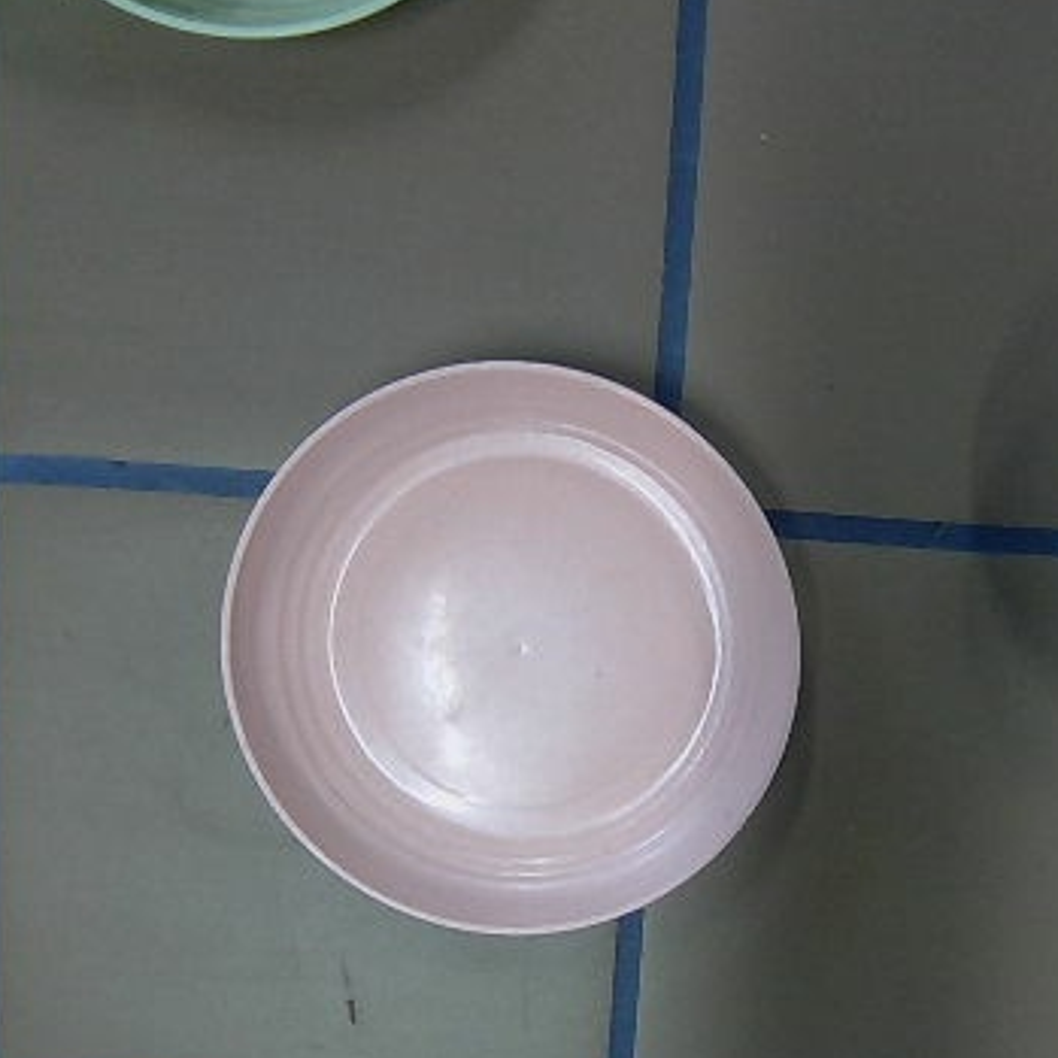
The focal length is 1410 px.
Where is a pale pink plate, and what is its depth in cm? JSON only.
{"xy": [513, 632], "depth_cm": 51.0}
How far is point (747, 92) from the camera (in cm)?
48.2
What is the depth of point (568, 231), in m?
0.49
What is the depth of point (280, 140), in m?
0.48
